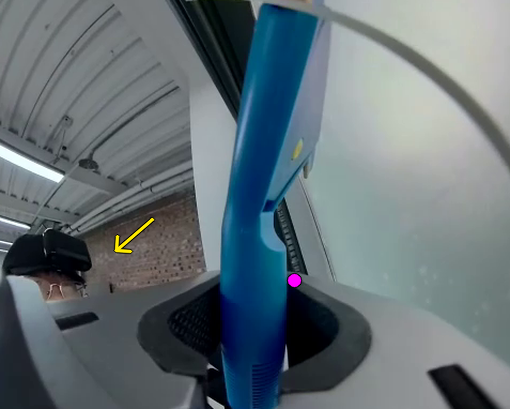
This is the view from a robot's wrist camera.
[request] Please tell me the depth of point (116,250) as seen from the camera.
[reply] 2.13 meters.
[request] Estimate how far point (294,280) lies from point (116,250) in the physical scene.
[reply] 3.16 meters.
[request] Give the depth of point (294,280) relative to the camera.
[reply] 0.07 meters.
